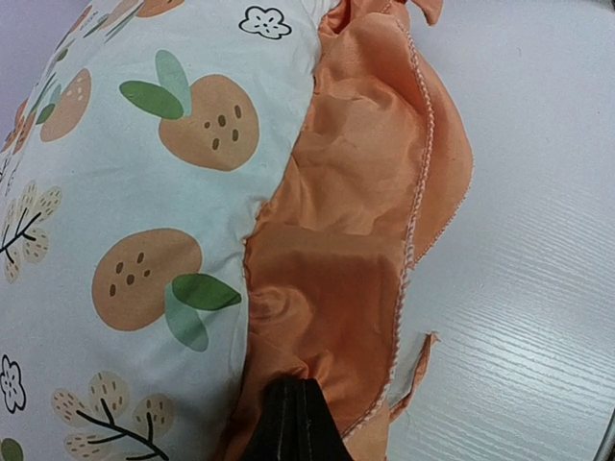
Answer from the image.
Q: Find the depth of the surface at (184,113). [inches]
A: 4.1
Q: Need depth of the surface at (520,203) from the camera. [inches]
A: 8.0
Q: I want to know how far the surface at (539,193) is from the camera. [inches]
A: 7.9
Q: Can you measure the surface at (539,193) to the surface at (255,286), in inches?
A: 8.7
Q: What's the spatial distance between the surface at (56,181) and the surface at (300,312), in inches?
A: 4.0
Q: Distance of the surface at (300,312) from camera < 7.3 inches?
A: Yes.
